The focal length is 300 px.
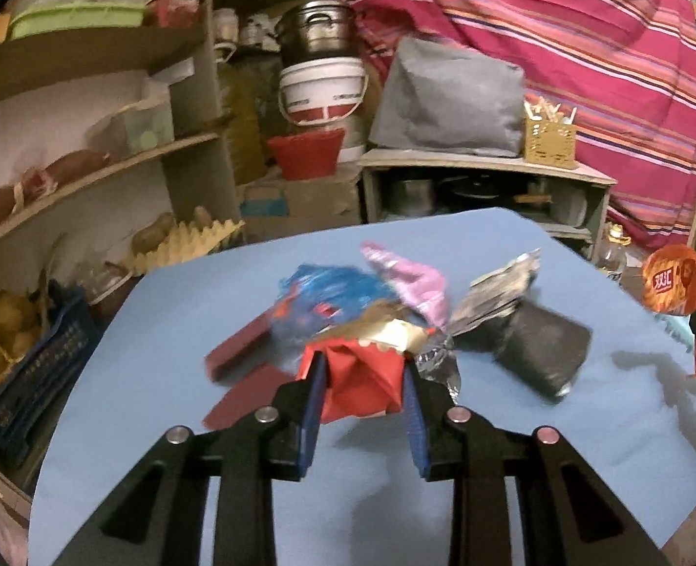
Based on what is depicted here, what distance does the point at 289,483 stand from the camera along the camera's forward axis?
16.9cm

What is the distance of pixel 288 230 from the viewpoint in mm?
799

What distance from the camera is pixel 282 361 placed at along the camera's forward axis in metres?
0.271

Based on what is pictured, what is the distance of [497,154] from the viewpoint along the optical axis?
73.2 cm

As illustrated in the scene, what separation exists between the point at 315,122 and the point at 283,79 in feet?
0.693

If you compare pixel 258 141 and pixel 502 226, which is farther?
pixel 258 141

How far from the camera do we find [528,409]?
0.188 meters

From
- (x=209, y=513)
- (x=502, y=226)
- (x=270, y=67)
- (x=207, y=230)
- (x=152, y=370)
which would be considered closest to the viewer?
(x=209, y=513)

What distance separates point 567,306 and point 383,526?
0.956 feet

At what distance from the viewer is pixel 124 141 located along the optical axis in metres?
0.462

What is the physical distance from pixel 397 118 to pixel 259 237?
577 mm

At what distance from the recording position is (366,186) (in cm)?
81.0

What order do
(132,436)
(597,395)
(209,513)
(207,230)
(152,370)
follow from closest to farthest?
(209,513) < (597,395) < (132,436) < (152,370) < (207,230)

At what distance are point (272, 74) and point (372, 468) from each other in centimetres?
120.2

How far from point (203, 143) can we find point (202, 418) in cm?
74.4

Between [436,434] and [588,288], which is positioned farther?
[588,288]

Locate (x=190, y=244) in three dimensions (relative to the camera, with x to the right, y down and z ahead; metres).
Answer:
(-0.403, -0.096, 0.690)

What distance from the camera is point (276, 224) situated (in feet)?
2.623

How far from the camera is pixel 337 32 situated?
0.723 meters

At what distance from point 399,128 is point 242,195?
536mm

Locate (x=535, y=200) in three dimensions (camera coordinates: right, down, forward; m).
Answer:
(0.570, -0.253, 0.765)

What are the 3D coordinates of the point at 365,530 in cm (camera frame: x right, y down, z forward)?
(0.8, 15.0, 13.7)

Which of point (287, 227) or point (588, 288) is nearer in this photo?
point (588, 288)
